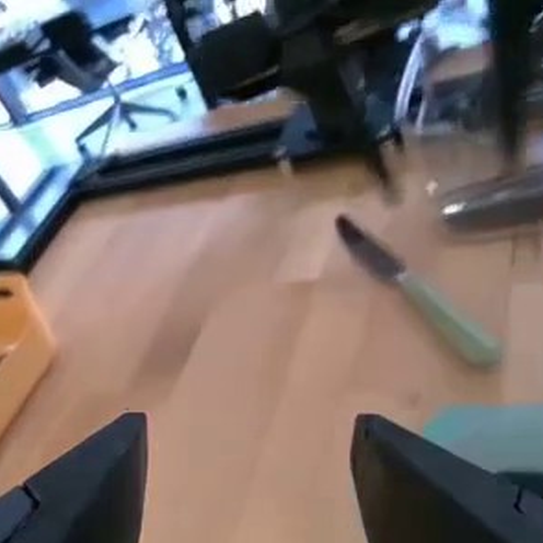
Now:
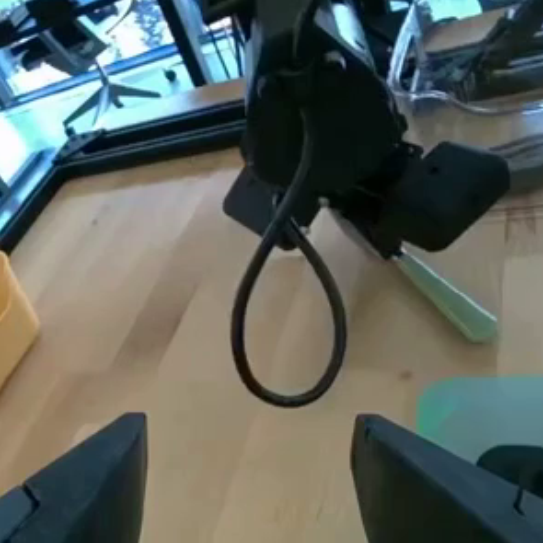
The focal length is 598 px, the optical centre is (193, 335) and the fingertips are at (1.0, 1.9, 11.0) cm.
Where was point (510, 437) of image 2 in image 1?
[516, 462]
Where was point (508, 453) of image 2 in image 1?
[515, 475]
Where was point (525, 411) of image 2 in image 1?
[529, 437]
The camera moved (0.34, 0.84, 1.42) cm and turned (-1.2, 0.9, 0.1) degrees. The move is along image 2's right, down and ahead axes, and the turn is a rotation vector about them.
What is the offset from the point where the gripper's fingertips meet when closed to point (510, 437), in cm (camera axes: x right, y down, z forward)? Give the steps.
In image 1: (516, 462)
Lens distortion: small, but the point shifts too little to triangulate reliably
Depth by eye ~ 28.9 cm
Right of the camera ~ 15.5 cm
Down from the camera ~ 5.0 cm
From the fingertips = (right, down, depth) - fingertips = (15.5, 5.0, 28.9) - (1.0, 1.9, 11.0) = (14.5, 3.1, 17.9) cm
Between the fingers? no
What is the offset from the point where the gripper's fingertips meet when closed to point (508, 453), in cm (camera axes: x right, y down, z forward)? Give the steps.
In image 1: (515, 475)
Lens distortion: small
Corrected for the turn = (515, 475) rotated by (1.2, -0.9, -0.1) degrees = (502, 460)
Parallax in y = 460 - 453 = 7 px, too small to triangulate
Depth by eye ~ 28.5 cm
Right of the camera ~ 15.2 cm
Down from the camera ~ 5.7 cm
From the fingertips = (right, down, depth) - fingertips = (15.2, 5.7, 28.5) - (1.0, 1.9, 11.0) = (14.2, 3.8, 17.5) cm
Between the fingers? no
